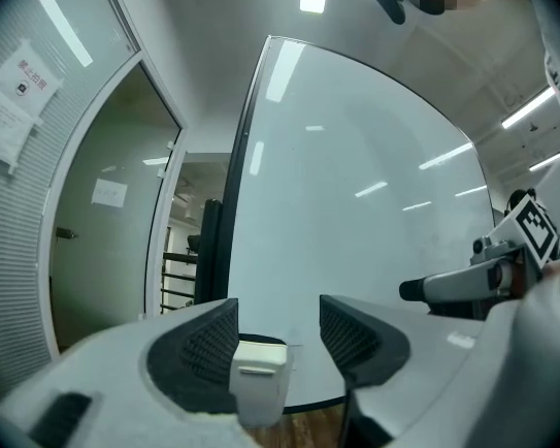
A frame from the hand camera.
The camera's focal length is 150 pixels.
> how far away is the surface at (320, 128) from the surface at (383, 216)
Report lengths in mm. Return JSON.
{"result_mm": 188}
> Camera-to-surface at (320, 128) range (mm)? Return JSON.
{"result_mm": 247}
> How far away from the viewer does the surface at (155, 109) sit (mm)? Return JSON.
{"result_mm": 954}
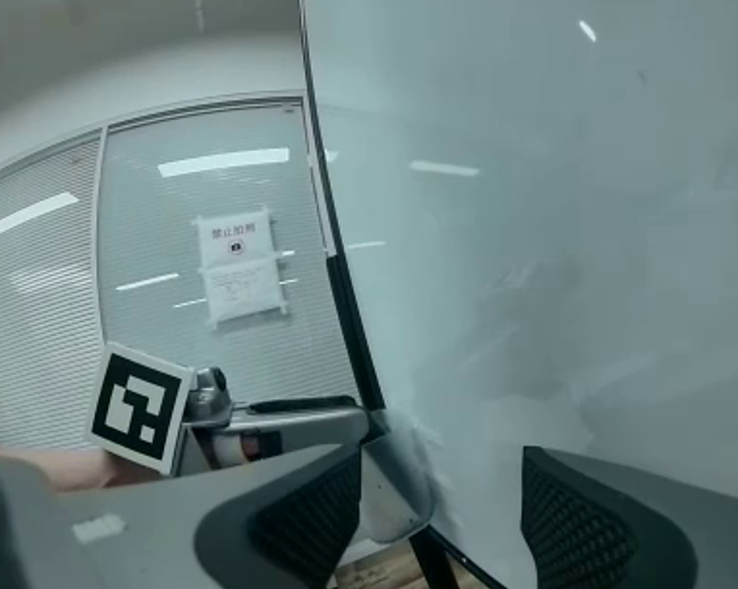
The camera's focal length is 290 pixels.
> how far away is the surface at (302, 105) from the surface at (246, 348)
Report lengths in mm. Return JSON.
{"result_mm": 1271}
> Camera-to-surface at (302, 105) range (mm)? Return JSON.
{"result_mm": 1482}
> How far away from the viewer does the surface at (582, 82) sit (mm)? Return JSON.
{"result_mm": 62}
